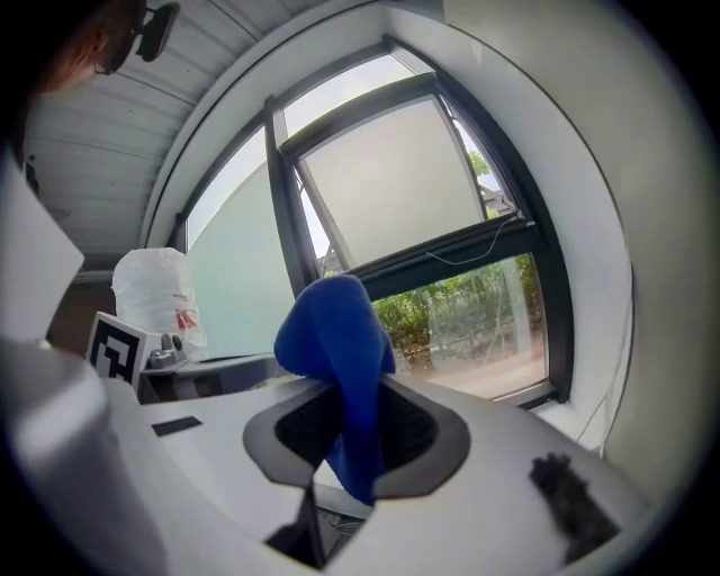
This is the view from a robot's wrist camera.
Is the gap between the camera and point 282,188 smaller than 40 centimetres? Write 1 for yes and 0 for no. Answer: 0
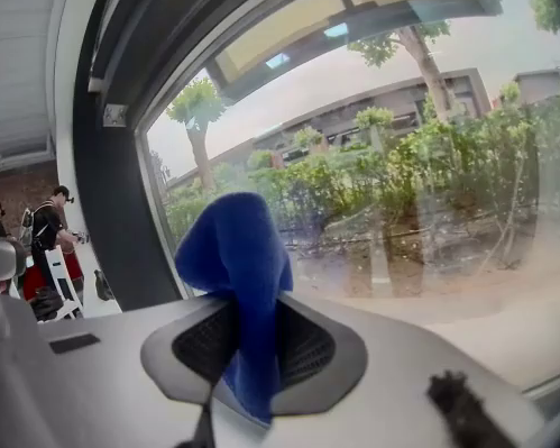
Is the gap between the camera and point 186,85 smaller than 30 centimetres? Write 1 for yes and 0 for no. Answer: 1
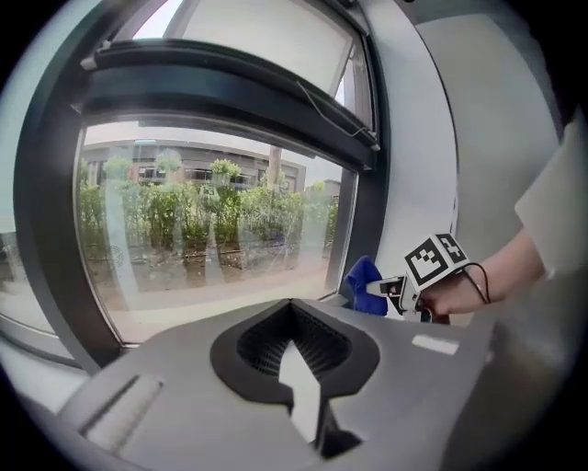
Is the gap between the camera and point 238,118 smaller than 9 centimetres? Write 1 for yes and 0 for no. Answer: 0
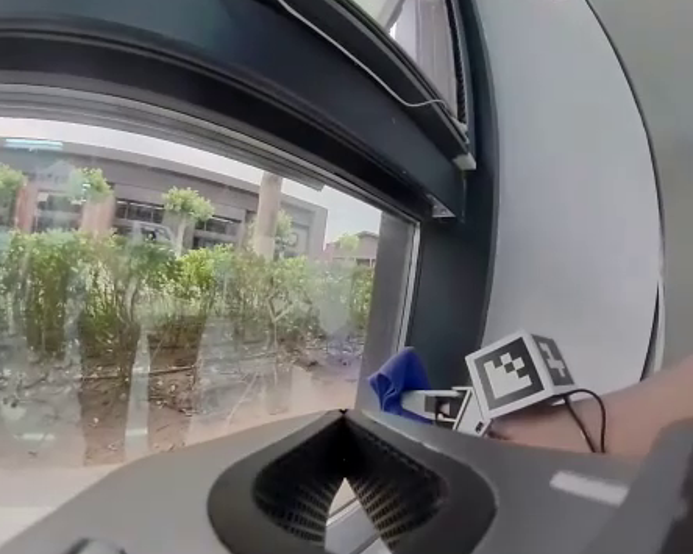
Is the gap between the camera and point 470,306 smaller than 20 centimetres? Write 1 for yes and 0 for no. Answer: 0
